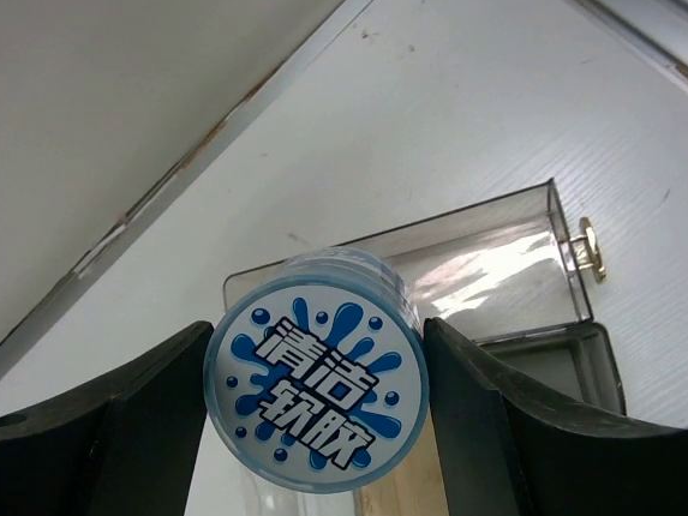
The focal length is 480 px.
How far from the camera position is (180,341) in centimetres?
12.1

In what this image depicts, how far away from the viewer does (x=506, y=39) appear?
1.149ft

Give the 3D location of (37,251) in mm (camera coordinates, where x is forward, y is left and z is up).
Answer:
(461, 304, 7)

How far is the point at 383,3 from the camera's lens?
0.398m

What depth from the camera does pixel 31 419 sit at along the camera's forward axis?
0.073 metres

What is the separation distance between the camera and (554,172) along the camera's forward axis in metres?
0.320

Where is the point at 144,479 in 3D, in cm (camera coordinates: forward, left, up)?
(9.0, 3.9, -4.3)

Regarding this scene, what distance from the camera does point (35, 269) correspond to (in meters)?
0.477

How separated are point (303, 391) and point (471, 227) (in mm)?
214

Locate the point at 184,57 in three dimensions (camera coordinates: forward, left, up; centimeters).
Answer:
(39.5, 13.3, 16.8)

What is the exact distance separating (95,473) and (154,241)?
1.349 feet

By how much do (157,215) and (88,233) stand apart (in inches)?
3.33

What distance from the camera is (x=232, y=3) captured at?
38.2 centimetres

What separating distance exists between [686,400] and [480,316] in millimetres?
123

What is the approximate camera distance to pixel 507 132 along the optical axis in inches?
13.25

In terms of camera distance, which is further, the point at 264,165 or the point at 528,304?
the point at 264,165

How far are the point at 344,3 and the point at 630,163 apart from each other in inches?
10.87

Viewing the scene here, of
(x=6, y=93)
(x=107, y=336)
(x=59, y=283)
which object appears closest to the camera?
(x=6, y=93)

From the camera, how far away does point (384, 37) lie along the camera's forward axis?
15.38 inches

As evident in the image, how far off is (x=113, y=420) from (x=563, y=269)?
11.44 inches

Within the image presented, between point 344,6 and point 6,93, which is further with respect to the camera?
point 344,6

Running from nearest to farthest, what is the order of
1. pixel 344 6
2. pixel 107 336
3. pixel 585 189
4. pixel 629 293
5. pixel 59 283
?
1. pixel 629 293
2. pixel 585 189
3. pixel 344 6
4. pixel 107 336
5. pixel 59 283
